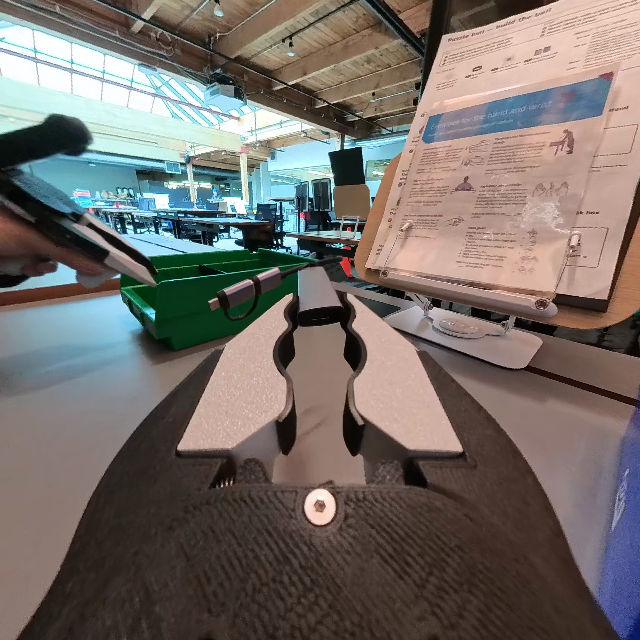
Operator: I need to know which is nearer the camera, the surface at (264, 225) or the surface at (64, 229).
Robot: The surface at (64, 229)
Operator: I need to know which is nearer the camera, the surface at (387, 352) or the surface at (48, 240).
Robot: The surface at (387, 352)
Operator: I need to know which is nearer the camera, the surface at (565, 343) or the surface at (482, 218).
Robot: The surface at (482, 218)
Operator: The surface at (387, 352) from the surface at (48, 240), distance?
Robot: Roughly 37.4 centimetres
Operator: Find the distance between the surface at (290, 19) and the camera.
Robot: Roughly 346.6 centimetres
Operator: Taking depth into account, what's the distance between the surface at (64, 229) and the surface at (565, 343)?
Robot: Roughly 70.4 centimetres
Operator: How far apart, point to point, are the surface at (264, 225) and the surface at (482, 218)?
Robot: Roughly 366.4 centimetres
